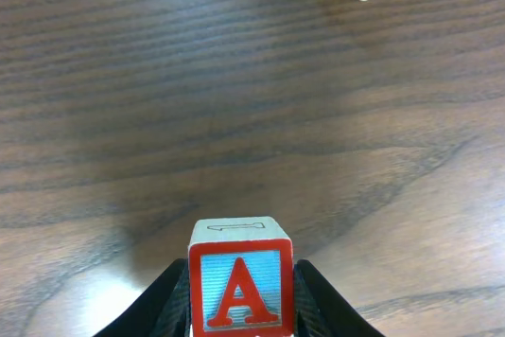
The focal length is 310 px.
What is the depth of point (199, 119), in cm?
11.5
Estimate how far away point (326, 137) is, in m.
0.118
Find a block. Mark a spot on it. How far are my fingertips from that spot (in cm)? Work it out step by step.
Where the fingertips would meet: at (236, 276), depth ~ 9.5 cm
Block: at (240, 246), depth ~ 8.2 cm
Ahead = object depth - fingertip depth = 8.2 - 9.5 = -1.3 cm
Right of the fingertips ~ 0.1 cm
Down from the fingertips ~ -1.2 cm
Total distance = sqrt(ahead**2 + right**2 + down**2) = sqrt((-1.3)**2 + 0.1**2 + (-1.2)**2) = 1.8 cm
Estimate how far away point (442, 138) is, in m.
0.121
